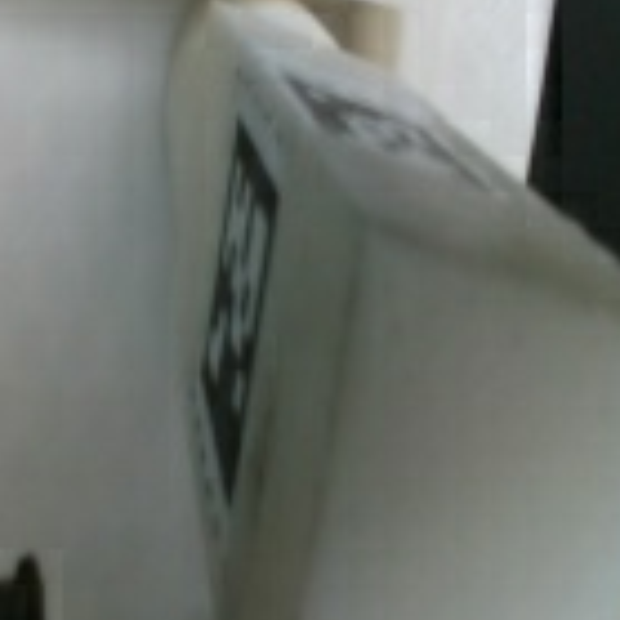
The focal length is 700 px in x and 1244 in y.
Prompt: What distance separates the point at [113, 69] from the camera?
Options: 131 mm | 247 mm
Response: 131 mm

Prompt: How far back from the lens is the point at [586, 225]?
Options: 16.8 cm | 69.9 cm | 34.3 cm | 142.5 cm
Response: 16.8 cm

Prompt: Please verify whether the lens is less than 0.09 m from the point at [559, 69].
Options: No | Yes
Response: No

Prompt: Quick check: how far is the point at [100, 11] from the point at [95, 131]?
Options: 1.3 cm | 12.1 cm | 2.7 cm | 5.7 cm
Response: 1.3 cm

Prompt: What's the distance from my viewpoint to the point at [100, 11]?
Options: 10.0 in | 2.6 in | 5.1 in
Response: 5.1 in

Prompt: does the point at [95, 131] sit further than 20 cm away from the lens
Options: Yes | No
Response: No

